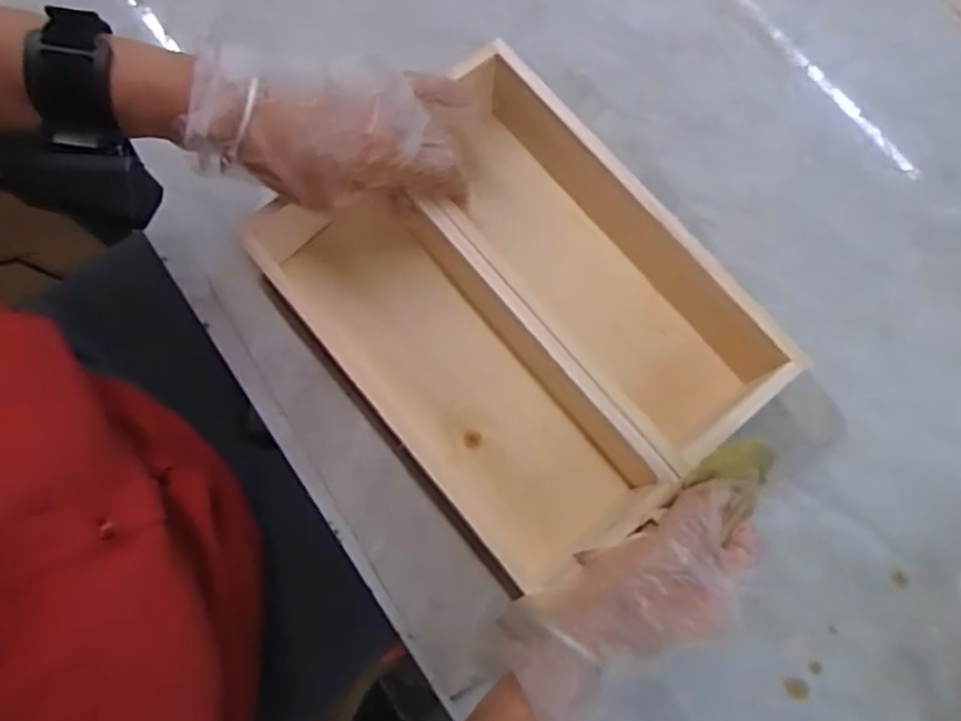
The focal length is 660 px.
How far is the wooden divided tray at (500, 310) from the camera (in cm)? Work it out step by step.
Edges: (261, 209), (562, 575)
Physical size ≈ 28.7 cm
Size in pixels = √((562 - 261)² + (575 - 209)²) = 474 px
Depth = focal length · physical size / size in pixels = 660 · 28.7 / 474 = 40.0 cm
